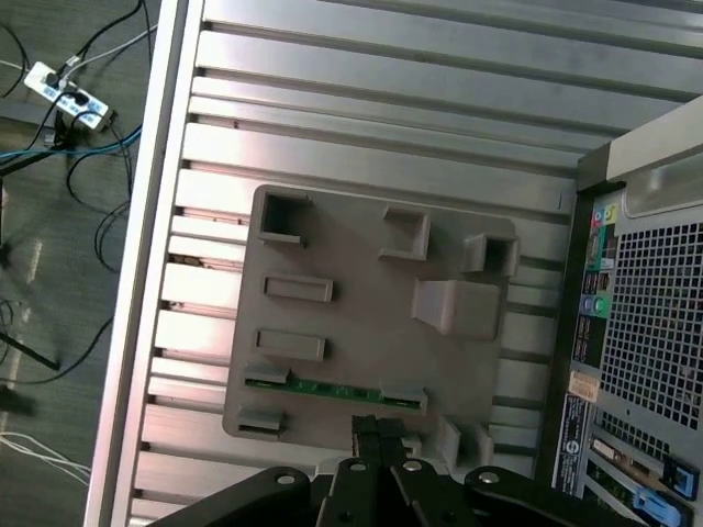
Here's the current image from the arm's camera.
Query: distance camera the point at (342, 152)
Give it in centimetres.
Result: It's roughly 36.3 cm from the lens.
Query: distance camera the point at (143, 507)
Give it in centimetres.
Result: It's roughly 36.0 cm from the lens.
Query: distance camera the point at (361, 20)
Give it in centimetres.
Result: It's roughly 36.5 cm from the lens.
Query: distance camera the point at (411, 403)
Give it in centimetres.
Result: It's roughly 33.6 cm from the lens.
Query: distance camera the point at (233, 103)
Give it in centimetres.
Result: It's roughly 36.4 cm from the lens.
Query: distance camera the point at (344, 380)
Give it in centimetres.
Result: It's roughly 35.3 cm from the lens.
